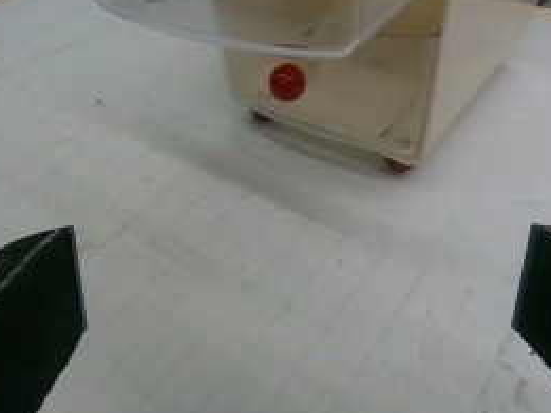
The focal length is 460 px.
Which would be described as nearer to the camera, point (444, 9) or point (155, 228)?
point (444, 9)

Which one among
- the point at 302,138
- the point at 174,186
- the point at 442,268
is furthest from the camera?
the point at 302,138

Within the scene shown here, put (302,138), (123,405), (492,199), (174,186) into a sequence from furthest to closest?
(302,138) > (174,186) > (492,199) > (123,405)

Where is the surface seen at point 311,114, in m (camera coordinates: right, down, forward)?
(0.018, -0.047, 0.242)

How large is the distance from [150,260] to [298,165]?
97 mm

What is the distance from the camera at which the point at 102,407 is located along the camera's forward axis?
0.17 metres

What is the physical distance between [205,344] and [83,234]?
0.10 meters

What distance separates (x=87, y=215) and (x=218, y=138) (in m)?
0.09

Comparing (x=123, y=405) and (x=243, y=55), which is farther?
(x=243, y=55)

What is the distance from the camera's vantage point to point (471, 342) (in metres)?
0.17

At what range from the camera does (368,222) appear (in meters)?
0.22

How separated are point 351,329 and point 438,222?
72 millimetres

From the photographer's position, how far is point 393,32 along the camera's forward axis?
190 mm

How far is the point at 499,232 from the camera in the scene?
0.21 m

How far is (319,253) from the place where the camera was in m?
0.21

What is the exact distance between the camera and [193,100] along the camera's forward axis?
319 millimetres

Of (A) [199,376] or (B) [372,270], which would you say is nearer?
(A) [199,376]

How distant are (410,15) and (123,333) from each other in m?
0.17

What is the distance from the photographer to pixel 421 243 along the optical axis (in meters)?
0.21

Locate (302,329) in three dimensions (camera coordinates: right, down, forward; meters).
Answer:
(0.011, 0.050, 0.184)

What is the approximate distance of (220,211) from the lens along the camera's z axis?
0.778 ft

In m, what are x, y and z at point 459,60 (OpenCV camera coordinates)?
(0.081, -0.065, 0.210)
